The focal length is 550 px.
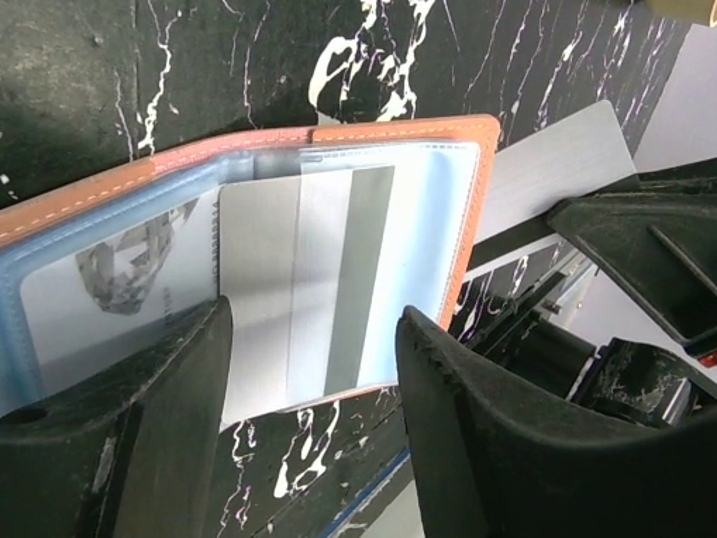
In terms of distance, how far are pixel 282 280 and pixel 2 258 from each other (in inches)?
2.94

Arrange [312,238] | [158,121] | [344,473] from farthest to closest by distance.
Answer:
[344,473] > [312,238] > [158,121]

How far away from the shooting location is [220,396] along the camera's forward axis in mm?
138

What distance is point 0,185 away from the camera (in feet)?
0.30

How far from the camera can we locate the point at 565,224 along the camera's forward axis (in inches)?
8.39

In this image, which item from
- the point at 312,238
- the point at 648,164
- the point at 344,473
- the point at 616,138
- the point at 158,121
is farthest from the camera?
the point at 648,164

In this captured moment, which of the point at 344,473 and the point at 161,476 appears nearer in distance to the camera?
the point at 161,476

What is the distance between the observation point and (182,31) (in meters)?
0.11

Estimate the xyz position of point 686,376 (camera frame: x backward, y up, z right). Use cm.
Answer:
(-42.8, -7.9, 24.2)

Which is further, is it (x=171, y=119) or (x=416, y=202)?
(x=416, y=202)

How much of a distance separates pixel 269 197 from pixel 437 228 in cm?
5.2

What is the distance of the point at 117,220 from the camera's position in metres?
0.10

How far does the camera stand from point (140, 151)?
11.3 cm

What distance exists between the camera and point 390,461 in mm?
383

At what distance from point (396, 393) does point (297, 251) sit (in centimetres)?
19.6

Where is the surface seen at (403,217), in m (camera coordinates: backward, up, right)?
(-0.155, 0.014, 0.012)

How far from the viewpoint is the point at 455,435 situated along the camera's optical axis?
87mm

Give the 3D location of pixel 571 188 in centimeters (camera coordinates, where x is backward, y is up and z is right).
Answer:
(-20.6, 3.0, 7.7)

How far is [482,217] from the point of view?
0.21m

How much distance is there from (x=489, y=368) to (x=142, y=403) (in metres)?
0.06

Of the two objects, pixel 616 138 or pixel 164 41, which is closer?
pixel 164 41

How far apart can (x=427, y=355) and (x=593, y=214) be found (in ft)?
0.42

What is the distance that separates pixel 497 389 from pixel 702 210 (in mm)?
152
